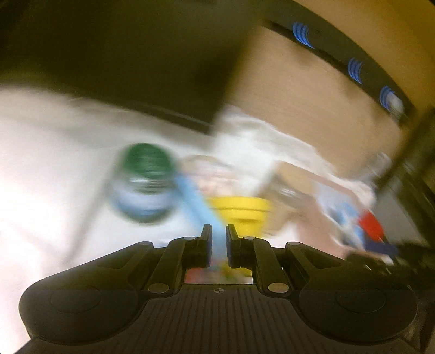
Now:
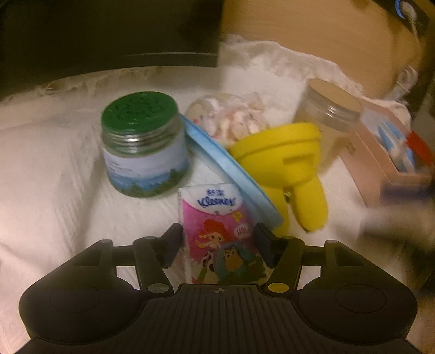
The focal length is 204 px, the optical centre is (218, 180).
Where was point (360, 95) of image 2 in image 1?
[328, 175]
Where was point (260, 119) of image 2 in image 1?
[231, 187]
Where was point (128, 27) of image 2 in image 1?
[156, 82]
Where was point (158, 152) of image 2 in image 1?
[156, 193]
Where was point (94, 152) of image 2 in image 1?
[105, 173]
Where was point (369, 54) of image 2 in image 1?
[347, 140]
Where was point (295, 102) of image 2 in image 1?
[269, 174]
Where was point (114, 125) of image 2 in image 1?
[132, 164]
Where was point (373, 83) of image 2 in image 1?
[345, 166]
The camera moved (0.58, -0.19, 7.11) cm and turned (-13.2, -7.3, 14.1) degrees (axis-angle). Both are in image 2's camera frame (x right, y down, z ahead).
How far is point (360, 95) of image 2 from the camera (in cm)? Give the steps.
Match in image 1: (328, 175)
Lens distortion: too large to triangulate
Depth by eye ~ 36.3 cm
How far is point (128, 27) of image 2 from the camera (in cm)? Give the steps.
Match in image 1: (156, 82)
Lens distortion: too large to triangulate
Depth by eye ~ 17.2 cm
